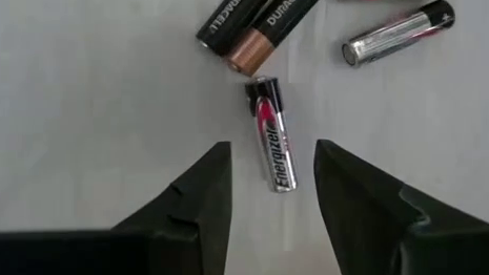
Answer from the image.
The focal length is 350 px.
Where does the battery at pixel (x=262, y=89) lie vertically with respect to the gripper's line of approach, according to the wrist camera in inches? Answer: up by 0.5 inches
So how far away from us is the battery at pixel (x=262, y=89) in this picture in inches? Answer: 5.5 inches
